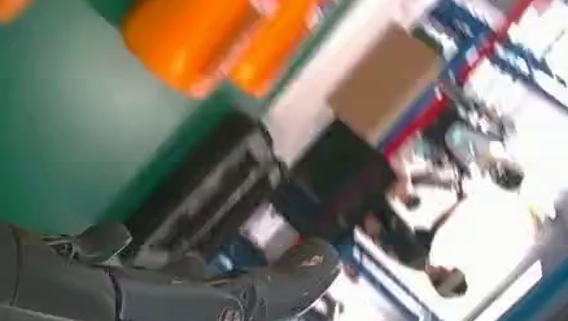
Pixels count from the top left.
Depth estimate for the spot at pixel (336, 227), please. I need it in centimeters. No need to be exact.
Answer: 191cm
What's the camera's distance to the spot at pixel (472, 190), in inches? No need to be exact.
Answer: 163in
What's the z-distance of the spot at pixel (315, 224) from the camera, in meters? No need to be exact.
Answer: 1.92m
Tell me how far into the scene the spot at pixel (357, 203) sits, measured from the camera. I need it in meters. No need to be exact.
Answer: 1.90m
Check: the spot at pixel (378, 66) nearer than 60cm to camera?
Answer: no
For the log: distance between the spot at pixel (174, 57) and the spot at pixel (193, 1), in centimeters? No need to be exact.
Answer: 4cm
